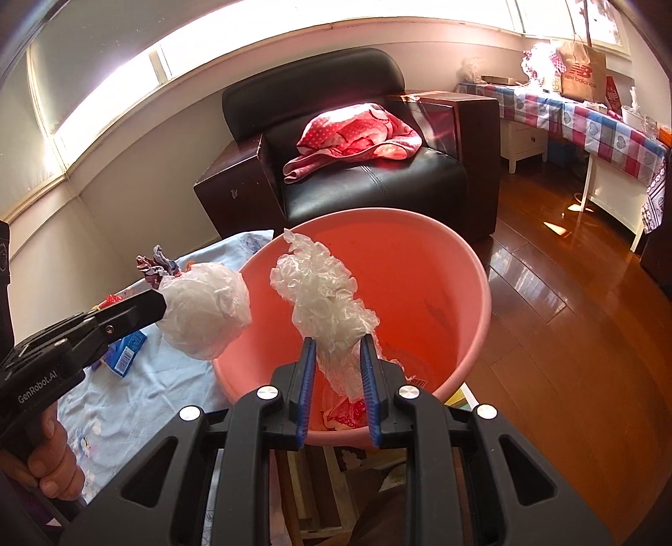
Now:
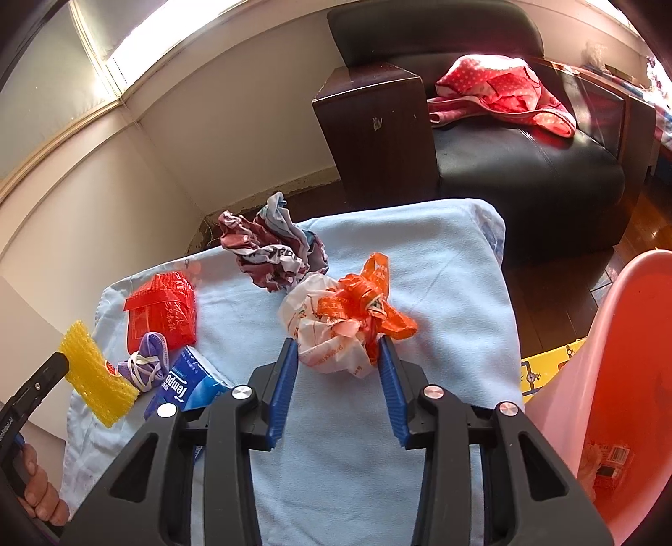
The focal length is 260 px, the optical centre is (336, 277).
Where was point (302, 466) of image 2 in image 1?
[164, 353]
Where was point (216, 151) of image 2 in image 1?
[144, 221]
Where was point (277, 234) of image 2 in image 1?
[158, 263]
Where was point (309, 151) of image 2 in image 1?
hidden
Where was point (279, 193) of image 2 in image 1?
[158, 245]
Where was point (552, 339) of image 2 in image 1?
hidden
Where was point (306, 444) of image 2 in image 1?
[166, 344]
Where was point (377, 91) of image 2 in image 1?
[232, 171]
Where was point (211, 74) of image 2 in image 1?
[137, 153]
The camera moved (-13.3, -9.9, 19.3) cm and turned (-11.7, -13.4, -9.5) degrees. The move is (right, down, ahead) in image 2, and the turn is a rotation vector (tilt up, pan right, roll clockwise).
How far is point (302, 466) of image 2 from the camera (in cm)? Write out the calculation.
Match in image 1: (164, 353)
Lens distortion: too large to triangulate
Estimated depth ≈ 11.4 cm
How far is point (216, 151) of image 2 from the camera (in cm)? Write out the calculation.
Match in image 1: (144, 221)
Lens distortion: too large to triangulate
Estimated depth ≈ 104.8 cm
